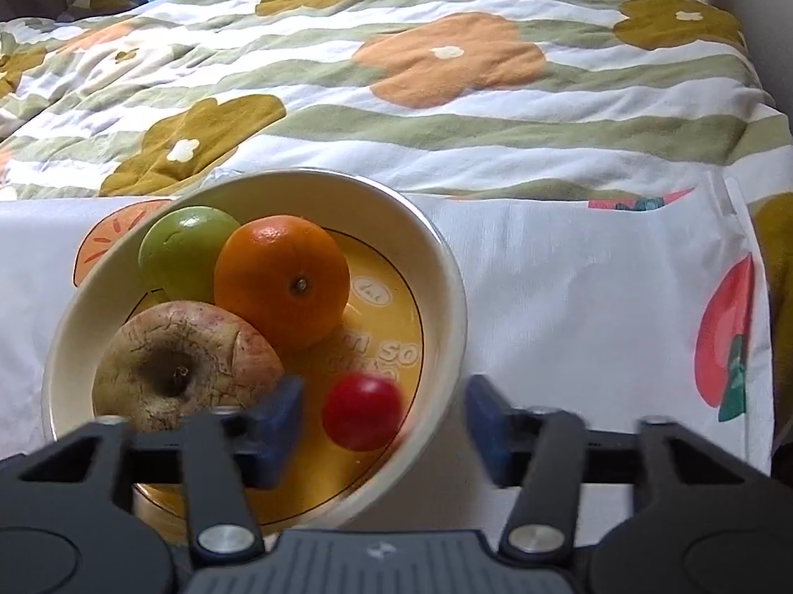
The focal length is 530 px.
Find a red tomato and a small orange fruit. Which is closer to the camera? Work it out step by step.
Red tomato: pixel (362, 412), depth ≈ 16.5 cm
Small orange fruit: pixel (280, 269), depth ≈ 20.5 cm
Compare the depths: 16.5 < 20.5
Closer: red tomato
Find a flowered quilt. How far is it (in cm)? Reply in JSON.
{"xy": [480, 71], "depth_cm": 69.6}
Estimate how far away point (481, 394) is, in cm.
11.9
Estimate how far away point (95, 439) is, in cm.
7.9
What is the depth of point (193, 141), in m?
0.727
